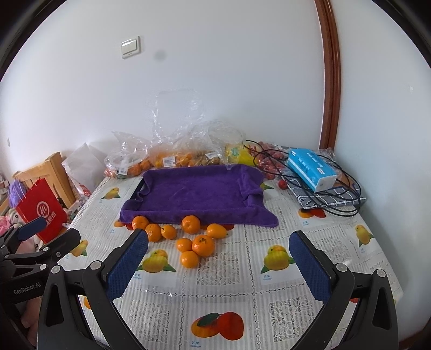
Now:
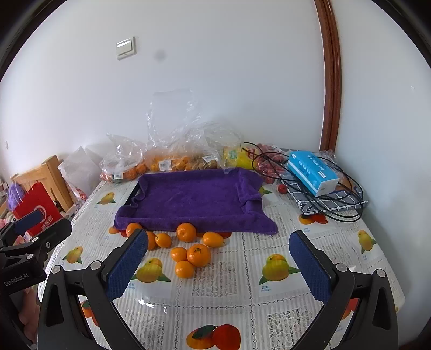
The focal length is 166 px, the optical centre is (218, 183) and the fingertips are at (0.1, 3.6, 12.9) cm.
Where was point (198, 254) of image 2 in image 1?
[203, 244]
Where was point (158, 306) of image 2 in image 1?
[163, 295]
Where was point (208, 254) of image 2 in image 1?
[212, 245]
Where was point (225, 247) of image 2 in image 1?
[228, 239]
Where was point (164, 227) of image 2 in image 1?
[170, 220]
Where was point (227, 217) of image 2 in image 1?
[230, 210]
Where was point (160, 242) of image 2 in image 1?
[165, 234]
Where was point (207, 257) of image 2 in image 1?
[211, 247]
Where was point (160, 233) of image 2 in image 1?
[166, 225]
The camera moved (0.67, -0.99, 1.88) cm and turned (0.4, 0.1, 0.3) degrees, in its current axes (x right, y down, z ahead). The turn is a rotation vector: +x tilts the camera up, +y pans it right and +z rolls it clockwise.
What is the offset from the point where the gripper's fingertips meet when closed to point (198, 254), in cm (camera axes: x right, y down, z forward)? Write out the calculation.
Match in image 1: (203, 244)
Lens distortion: small
Without the rotation = (203, 244) rotated by (-0.4, -0.1, -0.3) degrees = (203, 245)
Disparity in y = 245 - 254 = -9 px, too small to triangulate
Depth by eye: about 27.1 cm
Right of the camera: about -3.5 cm
Down from the camera: about 12.6 cm
Offset = (right, down, depth) - fingertips = (-3.5, 12.6, 27.1) - (0.1, 3.6, 12.9) = (-3.6, 9.0, 14.2) cm
Would the fingertips close on that exact spot? no
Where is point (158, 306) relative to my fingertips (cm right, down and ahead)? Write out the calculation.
Match in image 1: (163, 295)
Lens distortion: too large to triangulate
Depth by eye: about 21.1 cm
Right of the camera: about -10.3 cm
Down from the camera: about 21.1 cm
Offset = (right, down, depth) - fingertips = (-10.3, 21.1, 21.1) - (0.1, 3.6, 12.9) = (-10.4, 17.5, 8.2) cm
Would the fingertips close on that exact spot? no
